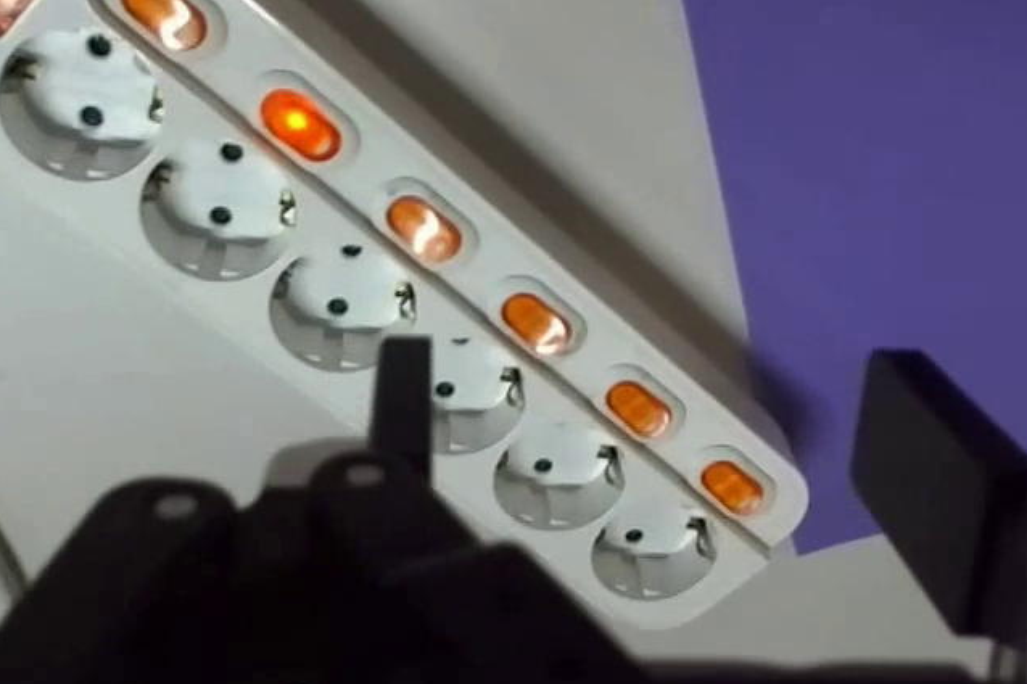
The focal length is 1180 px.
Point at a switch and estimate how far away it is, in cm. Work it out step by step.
Pixel: (301, 123)
Edges: (267, 93), (332, 158)
Size in pixels = √((332 - 267)² + (158 - 93)²) = 92 px
Physical size ≈ 2.2 cm
Distance = focal length · physical size / size in pixels = 1180 · 2.2 / 92 = 28.2 cm
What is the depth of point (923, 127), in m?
0.340
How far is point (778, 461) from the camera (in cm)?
35.0
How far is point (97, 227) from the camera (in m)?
0.299
